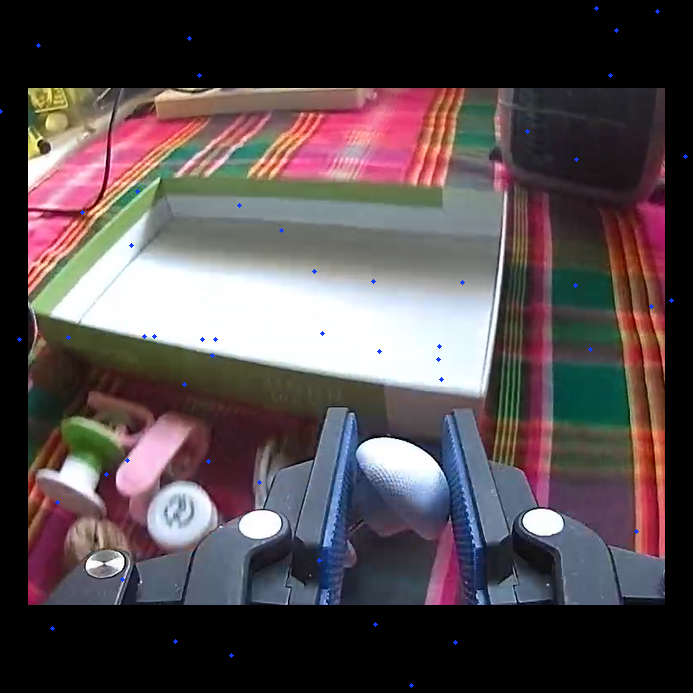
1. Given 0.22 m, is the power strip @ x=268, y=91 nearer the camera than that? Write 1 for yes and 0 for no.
0
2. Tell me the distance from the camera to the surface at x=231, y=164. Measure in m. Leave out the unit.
0.423
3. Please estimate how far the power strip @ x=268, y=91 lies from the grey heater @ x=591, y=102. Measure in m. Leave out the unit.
0.348
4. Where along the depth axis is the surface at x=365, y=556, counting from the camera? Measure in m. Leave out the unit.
0.183
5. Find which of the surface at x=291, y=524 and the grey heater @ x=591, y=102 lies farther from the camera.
grey heater @ x=591, y=102
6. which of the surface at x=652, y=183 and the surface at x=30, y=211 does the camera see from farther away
surface at x=30, y=211
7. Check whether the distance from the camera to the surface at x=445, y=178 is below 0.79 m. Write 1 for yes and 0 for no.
1
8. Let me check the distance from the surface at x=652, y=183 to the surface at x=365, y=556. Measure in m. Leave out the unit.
0.290
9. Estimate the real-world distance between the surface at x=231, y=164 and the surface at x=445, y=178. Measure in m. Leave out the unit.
0.188
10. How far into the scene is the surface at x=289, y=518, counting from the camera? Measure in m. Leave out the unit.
0.084
